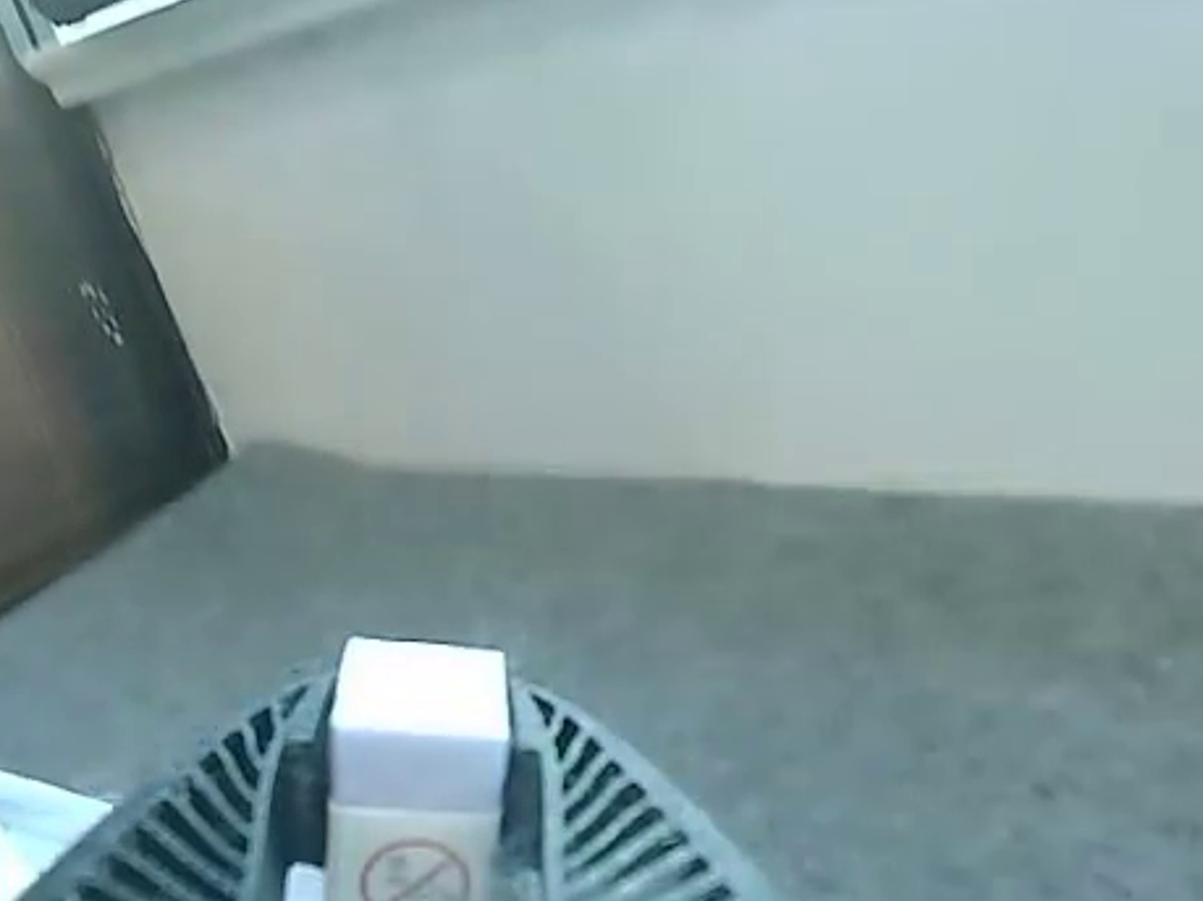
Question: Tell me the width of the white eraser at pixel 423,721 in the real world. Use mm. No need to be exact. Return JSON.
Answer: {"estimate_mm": 17}

